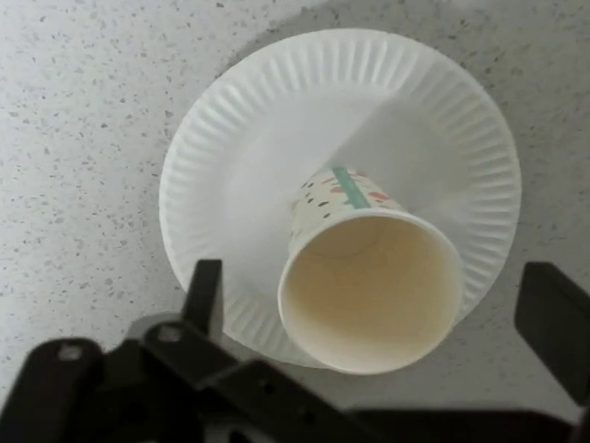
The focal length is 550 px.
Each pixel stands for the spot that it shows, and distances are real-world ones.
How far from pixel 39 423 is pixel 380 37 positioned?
0.925 feet

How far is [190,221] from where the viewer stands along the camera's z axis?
0.36 meters

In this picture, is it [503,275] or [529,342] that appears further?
[503,275]

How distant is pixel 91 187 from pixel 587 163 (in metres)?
0.32

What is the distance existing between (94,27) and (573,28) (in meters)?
0.28

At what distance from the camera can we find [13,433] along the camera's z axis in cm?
8.5

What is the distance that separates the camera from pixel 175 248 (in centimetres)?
36.3

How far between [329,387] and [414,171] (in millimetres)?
177

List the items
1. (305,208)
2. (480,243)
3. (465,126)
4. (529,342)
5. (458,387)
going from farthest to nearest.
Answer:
(458,387)
(480,243)
(465,126)
(305,208)
(529,342)

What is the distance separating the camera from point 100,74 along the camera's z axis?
319 millimetres

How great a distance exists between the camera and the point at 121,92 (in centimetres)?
32.4

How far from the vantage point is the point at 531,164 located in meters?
0.36

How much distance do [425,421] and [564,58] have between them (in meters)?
0.31

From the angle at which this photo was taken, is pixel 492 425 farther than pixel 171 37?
No

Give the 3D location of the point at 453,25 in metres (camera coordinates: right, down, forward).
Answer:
(0.092, -0.114, 0.326)

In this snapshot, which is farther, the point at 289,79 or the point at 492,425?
the point at 289,79

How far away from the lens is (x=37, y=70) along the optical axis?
0.32 metres

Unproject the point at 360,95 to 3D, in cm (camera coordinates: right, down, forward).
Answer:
(3.8, -7.5, 32.9)

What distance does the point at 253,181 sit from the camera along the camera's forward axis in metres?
0.35

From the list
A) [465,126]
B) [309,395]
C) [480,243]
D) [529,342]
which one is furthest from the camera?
[480,243]

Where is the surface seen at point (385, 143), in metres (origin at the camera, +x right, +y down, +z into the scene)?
(0.055, -0.048, 0.342)

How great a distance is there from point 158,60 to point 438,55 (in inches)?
6.39

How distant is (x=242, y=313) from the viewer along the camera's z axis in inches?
15.25
